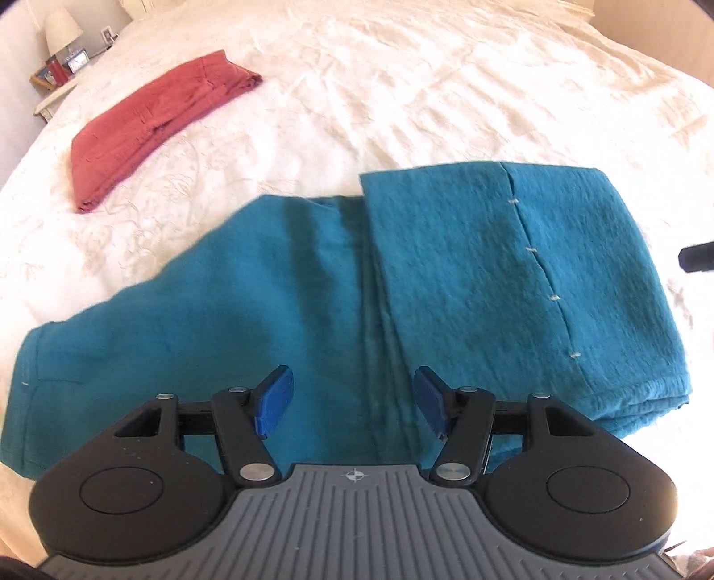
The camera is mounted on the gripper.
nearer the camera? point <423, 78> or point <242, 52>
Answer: When point <423, 78> and point <242, 52> are compared by distance to the camera, the closer is point <423, 78>.
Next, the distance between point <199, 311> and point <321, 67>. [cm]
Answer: Straight-line distance, point <199, 311> to point <321, 67>: 39.6 cm.
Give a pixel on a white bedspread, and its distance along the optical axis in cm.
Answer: <424, 88>, 36.3 cm
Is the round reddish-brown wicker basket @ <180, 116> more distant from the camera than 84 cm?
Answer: I don't see any round reddish-brown wicker basket in this image.
